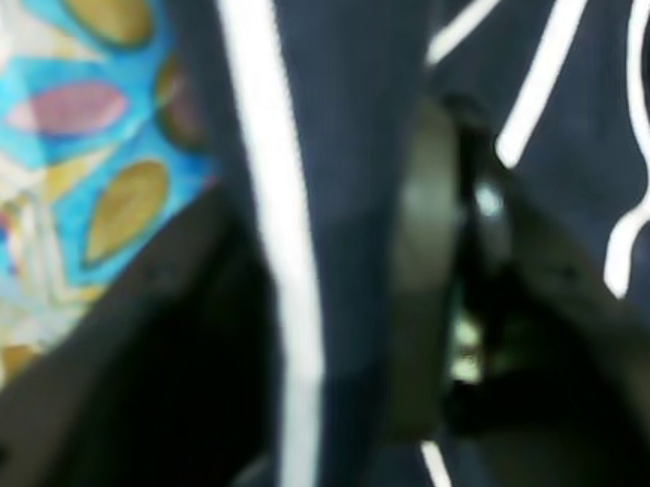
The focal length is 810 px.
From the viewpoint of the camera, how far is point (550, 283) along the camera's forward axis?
8.4cm

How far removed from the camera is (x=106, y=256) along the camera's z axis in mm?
128

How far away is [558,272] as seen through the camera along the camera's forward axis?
8.6cm

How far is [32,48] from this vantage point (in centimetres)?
11.5

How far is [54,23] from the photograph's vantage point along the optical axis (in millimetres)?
115

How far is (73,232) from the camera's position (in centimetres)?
12.5

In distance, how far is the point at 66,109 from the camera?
0.119 meters

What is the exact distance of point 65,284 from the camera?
0.418ft
